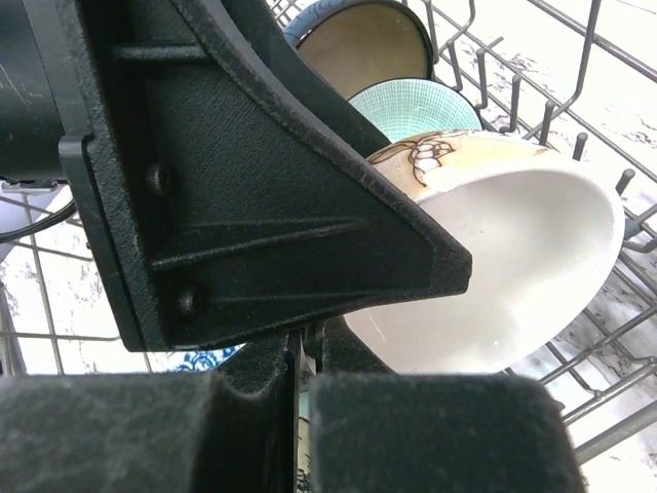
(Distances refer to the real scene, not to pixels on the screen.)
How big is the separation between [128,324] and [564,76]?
1.197 feet

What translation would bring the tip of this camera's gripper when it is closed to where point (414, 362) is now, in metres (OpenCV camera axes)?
(0.042, 0.030, 0.027)

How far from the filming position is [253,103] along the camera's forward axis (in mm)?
79

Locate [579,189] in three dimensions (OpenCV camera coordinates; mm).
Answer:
(75, -18, 121)

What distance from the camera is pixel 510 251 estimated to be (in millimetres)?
160

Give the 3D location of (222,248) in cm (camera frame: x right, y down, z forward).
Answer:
(-2.4, 0.0, 8.7)

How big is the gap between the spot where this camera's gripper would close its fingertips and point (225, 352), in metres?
0.12

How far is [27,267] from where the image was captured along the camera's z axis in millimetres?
581

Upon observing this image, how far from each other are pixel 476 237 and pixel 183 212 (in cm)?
11.4

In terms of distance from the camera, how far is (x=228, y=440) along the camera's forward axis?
4.4 cm

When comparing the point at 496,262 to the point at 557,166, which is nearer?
the point at 557,166

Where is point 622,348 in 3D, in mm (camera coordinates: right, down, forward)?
(190, 65, 259)

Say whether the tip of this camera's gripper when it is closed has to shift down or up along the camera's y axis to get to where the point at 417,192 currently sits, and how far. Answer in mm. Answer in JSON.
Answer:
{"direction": "up", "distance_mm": 35}

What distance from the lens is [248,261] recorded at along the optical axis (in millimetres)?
96

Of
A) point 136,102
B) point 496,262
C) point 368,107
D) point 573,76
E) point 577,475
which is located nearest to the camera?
point 577,475

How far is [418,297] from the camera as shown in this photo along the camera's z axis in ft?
0.35

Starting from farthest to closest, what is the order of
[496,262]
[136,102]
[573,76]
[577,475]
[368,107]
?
[573,76] > [368,107] > [496,262] > [136,102] > [577,475]

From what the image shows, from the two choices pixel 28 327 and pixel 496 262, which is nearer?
pixel 496 262

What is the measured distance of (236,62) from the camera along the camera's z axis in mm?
71

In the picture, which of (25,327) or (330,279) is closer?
(330,279)

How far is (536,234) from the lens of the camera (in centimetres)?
15.0

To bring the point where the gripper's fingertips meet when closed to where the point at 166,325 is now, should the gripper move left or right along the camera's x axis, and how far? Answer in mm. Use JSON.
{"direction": "left", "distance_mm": 31}

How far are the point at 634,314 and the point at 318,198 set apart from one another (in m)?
0.27

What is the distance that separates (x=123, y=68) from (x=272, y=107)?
0.088 ft

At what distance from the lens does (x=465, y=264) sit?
10.4 centimetres

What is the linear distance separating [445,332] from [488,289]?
27 mm
